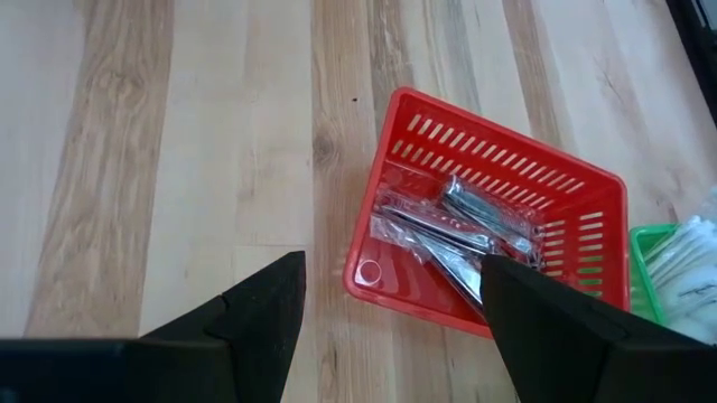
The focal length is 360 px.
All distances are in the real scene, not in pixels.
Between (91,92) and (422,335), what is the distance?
0.774 ft

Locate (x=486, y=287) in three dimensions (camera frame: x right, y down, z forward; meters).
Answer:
(0.035, 0.023, 0.101)

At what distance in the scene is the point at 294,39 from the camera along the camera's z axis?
0.830 feet

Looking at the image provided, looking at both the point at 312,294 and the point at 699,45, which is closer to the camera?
the point at 312,294

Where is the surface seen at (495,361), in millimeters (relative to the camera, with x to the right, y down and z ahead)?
(83, 96, 220)

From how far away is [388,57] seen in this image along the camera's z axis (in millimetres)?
271

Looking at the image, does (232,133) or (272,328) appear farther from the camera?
(232,133)

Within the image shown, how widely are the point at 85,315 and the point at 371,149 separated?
18.0 centimetres

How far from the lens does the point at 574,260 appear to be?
0.223 metres

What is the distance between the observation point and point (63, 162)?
0.189m

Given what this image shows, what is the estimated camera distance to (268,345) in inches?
2.96

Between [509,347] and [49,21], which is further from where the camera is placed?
[49,21]

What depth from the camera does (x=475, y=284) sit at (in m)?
0.217

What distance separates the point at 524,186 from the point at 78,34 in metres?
0.288

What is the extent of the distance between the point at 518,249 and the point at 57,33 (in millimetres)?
310

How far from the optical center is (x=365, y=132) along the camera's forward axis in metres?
0.246

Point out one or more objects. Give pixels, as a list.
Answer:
- red mesh basket (524, 292)

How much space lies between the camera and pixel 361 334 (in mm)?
204
